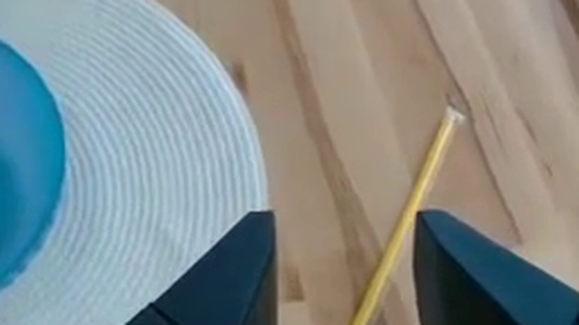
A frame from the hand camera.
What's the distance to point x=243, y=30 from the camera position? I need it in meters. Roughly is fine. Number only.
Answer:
0.50
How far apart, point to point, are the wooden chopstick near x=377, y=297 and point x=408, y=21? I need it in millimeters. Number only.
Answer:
202
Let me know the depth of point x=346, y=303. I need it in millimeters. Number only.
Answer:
434
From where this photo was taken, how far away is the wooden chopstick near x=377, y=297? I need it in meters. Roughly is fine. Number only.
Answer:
0.44
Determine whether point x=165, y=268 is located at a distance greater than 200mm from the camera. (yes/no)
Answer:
yes
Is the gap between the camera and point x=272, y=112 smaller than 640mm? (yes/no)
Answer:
yes
